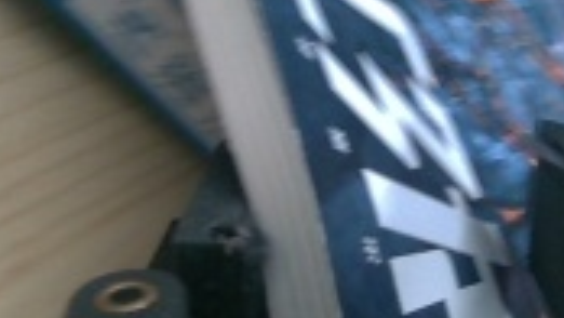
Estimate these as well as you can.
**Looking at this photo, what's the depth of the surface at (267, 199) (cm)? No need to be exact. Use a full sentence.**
The distance from the camera to the surface at (267, 199) is 8 cm.

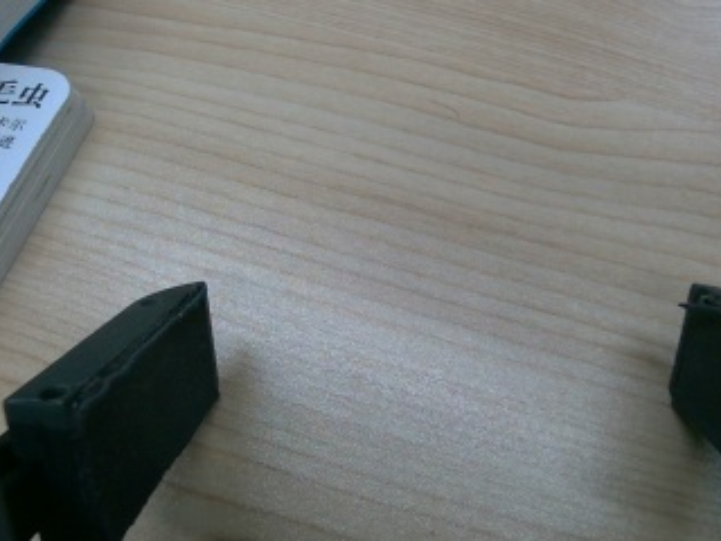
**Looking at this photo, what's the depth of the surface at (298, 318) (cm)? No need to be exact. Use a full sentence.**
The distance from the camera to the surface at (298, 318) is 11 cm.

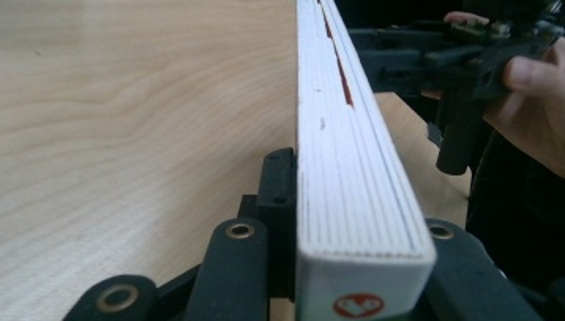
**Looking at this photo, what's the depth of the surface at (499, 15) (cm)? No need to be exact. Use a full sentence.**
The distance from the camera to the surface at (499, 15) is 21 cm.

